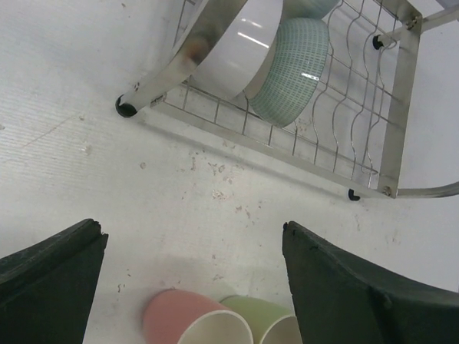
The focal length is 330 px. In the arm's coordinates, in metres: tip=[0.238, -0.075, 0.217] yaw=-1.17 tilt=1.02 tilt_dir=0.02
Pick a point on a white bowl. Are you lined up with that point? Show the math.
White bowl: at (225, 72)
Going straight down, the gripper lands at: (91, 209)
Offset right in the picture ≈ 0.082 m
Offset up in the picture ≈ 0.116 m
Picture right, in the arm's axes = (cos(yaw), sin(yaw)) = (cos(-1.17), sin(-1.17)) = (0.390, -0.921)
Picture up, in the arm's axes = (-sin(yaw), cos(yaw)) = (0.921, 0.390)
Move = offset right × picture right + offset up × picture up = 0.082 × (0.390, -0.921) + 0.116 × (0.921, 0.390) = (0.139, -0.030) m
New position = tip + move = (0.238, -0.075) + (0.139, -0.030) = (0.377, -0.105) m
Length of the move = √(0.139² + (-0.030)²) = 0.142 m
Lined up (within 0.02 m)? 0.142 ≥ 0.02, so no
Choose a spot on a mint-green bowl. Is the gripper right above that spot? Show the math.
Mint-green bowl: at (279, 101)
Going straight down, the gripper lands at: (91, 209)
Offset right in the picture ≈ 0.149 m
Offset up in the picture ≈ 0.104 m
Picture right, in the arm's axes = (cos(yaw), sin(yaw)) = (cos(-1.17), sin(-1.17)) = (0.390, -0.921)
Picture up, in the arm's axes = (-sin(yaw), cos(yaw)) = (0.921, 0.390)
Move = offset right × picture right + offset up × picture up = 0.149 × (0.390, -0.921) + 0.104 × (0.921, 0.390) = (0.154, -0.097) m
New position = tip + move = (0.238, -0.075) + (0.154, -0.097) = (0.392, -0.172) m
Length of the move = √(0.154² + (-0.097)²) = 0.182 m
Lined up (within 0.02 m)? 0.182 ≥ 0.02, so no
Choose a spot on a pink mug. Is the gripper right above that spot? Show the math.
Pink mug: at (176, 315)
Going straight down, the gripper lands at: (91, 209)
Offset right in the picture ≈ 0.060 m
Offset up in the picture ≈ -0.093 m
Picture right, in the arm's axes = (cos(yaw), sin(yaw)) = (cos(-1.17), sin(-1.17)) = (0.390, -0.921)
Picture up, in the arm's axes = (-sin(yaw), cos(yaw)) = (0.921, 0.390)
Move = offset right × picture right + offset up × picture up = 0.060 × (0.390, -0.921) + (-0.093) × (0.921, 0.390) = (-0.062, -0.092) m
New position = tip + move = (0.238, -0.075) + (-0.062, -0.092) = (0.176, -0.167) m
Length of the move = √((-0.062)² + (-0.092)²) = 0.111 m
Lined up (within 0.02 m)? 0.111 ≥ 0.02, so no
